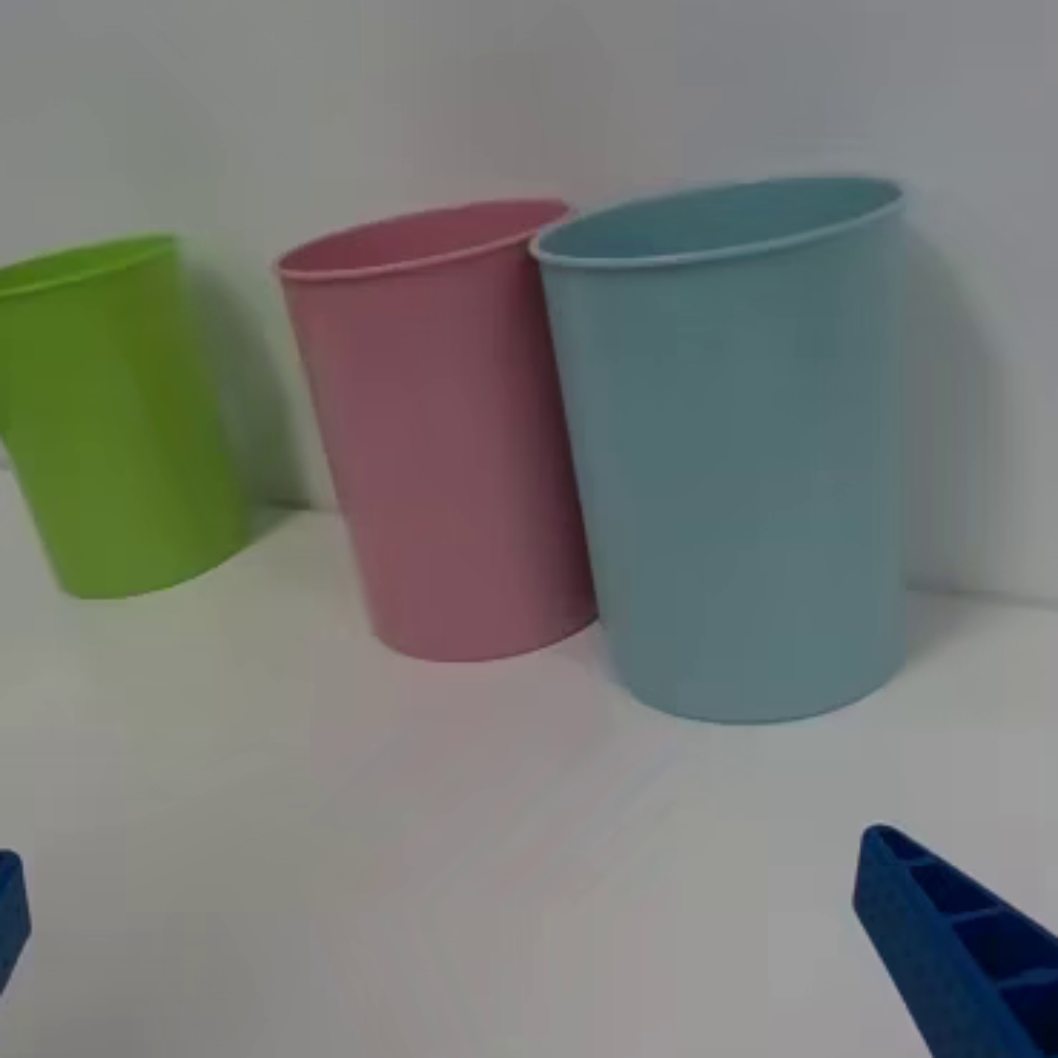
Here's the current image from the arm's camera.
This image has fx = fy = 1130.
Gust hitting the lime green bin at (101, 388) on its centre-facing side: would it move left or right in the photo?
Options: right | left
left
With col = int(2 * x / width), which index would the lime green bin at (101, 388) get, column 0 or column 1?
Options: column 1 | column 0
column 0
